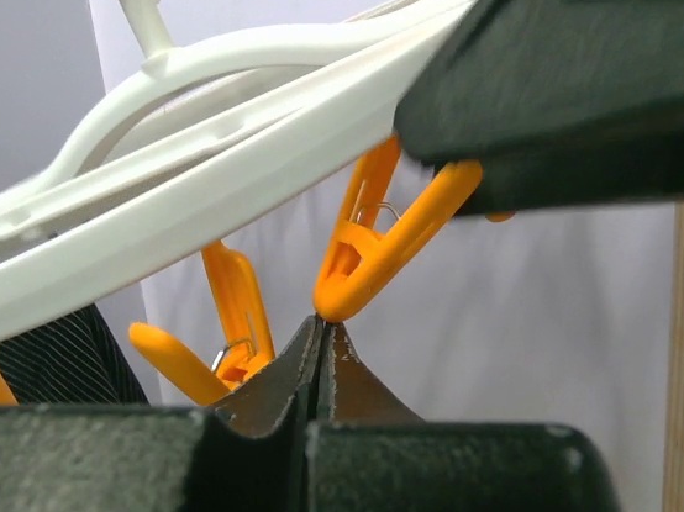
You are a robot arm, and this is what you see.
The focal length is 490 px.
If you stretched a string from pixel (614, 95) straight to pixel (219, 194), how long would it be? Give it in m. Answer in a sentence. The segment joining pixel (614, 95) and pixel (219, 194) has a length of 0.079 meters.
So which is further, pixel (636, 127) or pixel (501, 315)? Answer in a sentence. When pixel (636, 127) and pixel (501, 315) are compared by camera distance, the farther is pixel (501, 315).
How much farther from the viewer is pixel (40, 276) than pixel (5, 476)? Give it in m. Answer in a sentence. Compared with pixel (5, 476), pixel (40, 276) is farther from the lens by 0.080 meters.
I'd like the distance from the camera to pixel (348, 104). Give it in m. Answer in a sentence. The camera depth at pixel (348, 104) is 0.110 meters.
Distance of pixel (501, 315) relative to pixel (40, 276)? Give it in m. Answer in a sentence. Taking depth into account, pixel (40, 276) and pixel (501, 315) are 0.344 meters apart.
